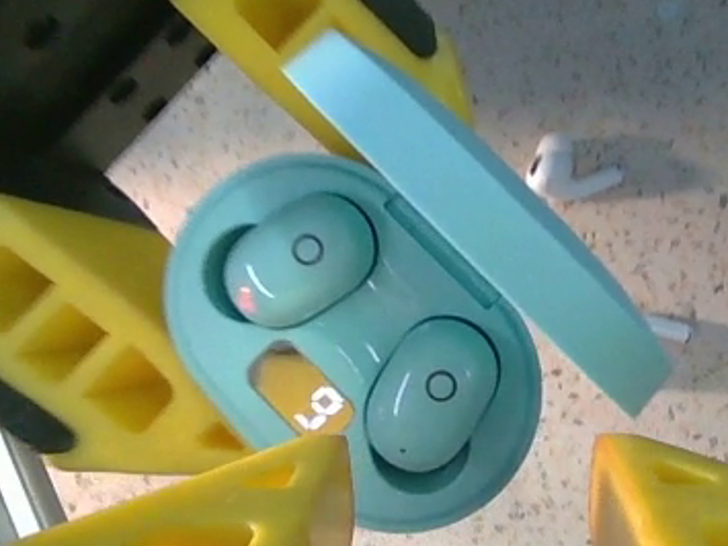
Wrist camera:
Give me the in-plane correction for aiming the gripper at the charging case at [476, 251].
right 0.0 centimetres, up 3.0 centimetres
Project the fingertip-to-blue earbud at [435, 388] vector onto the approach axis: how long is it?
1.5 centimetres
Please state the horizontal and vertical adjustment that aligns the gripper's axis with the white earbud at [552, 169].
right 3.0 centimetres, down 4.5 centimetres
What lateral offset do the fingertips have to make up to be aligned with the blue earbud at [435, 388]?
left 0.4 centimetres
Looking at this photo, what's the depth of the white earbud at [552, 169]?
27.1 centimetres
